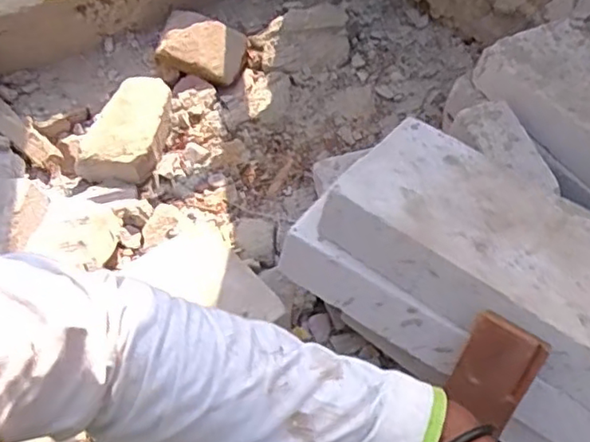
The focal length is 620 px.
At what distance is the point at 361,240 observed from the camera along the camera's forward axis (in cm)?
70.7

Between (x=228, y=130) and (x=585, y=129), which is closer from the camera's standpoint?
(x=585, y=129)

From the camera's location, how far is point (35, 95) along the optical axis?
1.13 metres

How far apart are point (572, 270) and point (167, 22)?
900mm

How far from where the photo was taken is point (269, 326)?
406 millimetres

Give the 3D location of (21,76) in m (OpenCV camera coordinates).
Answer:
(-0.515, -0.272, 1.128)

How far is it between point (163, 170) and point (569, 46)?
69.4 cm

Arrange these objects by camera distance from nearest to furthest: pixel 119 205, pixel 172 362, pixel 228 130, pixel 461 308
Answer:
1. pixel 172 362
2. pixel 461 308
3. pixel 119 205
4. pixel 228 130

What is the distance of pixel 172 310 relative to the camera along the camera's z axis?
1.265ft

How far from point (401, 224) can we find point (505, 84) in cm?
39.9

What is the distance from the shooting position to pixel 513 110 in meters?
0.94

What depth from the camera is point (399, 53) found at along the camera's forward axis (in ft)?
4.17

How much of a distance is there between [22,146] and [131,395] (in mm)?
835

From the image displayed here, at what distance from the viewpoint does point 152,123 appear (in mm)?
1068

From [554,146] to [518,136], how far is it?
0.266 ft

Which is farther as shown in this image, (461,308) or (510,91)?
(510,91)

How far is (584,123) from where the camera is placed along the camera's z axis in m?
0.88

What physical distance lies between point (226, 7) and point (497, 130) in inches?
26.71

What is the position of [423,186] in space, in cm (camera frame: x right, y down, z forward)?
(14.9, -4.1, 72.4)

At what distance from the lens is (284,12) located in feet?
4.20

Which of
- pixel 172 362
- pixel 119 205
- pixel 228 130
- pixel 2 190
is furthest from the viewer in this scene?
pixel 228 130

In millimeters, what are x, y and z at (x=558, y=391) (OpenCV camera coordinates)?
(270, 174, 653)

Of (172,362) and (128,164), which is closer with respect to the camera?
(172,362)
